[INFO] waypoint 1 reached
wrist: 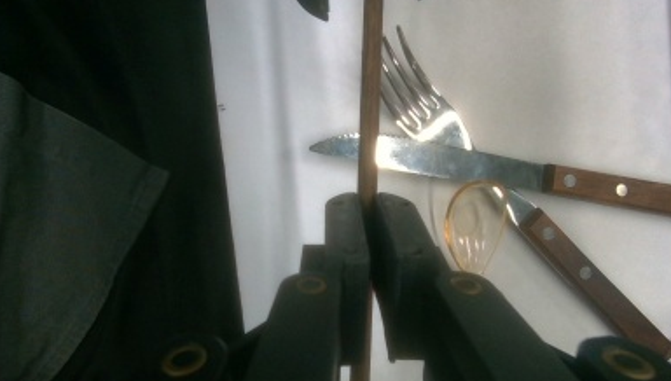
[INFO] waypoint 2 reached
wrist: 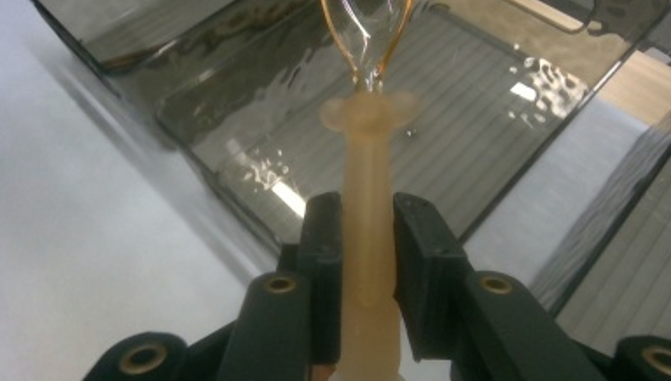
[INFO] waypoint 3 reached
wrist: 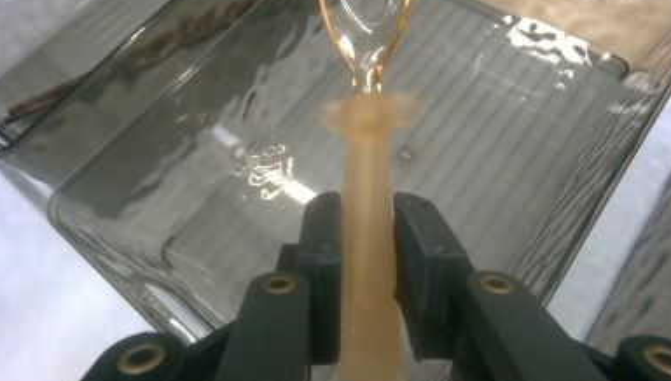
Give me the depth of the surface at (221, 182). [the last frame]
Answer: It's about 8.5 inches away.
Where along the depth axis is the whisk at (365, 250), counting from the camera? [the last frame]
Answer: It's 3.3 inches away.
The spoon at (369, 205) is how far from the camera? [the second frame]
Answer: 3.2 inches, roughly.
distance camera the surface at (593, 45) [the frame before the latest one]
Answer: Roughly 10.6 inches from the viewpoint.
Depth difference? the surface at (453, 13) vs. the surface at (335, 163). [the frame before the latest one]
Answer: I'd say 2.5 inches.
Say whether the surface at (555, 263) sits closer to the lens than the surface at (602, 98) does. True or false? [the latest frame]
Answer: True
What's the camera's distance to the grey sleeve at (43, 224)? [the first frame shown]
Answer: I'd estimate 7.8 inches.
